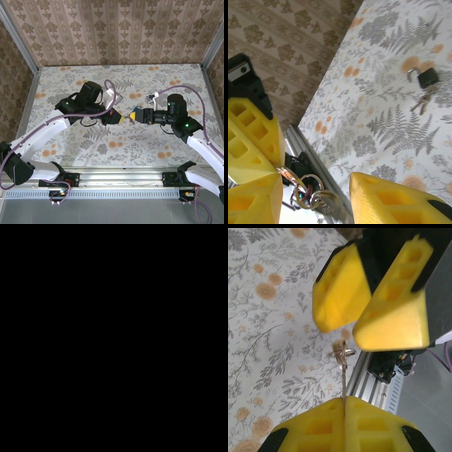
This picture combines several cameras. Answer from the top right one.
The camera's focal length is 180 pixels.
the small dark padlock @ (x=427, y=77) lateral offset (cm; count right as positive) = +21.0
the small dark padlock @ (x=427, y=77) distance to camera (cm) = 33.2
